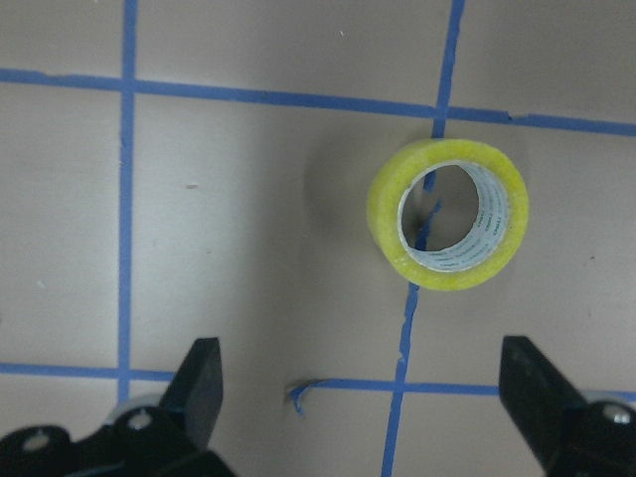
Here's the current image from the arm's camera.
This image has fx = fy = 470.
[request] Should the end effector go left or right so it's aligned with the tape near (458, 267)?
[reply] Right, as far as I can tell.
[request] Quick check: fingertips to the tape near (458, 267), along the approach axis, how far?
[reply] 0.210 metres in the pointing direction.
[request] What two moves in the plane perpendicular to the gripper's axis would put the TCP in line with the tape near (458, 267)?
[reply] Go 0.088 metres right and 0.028 metres down.
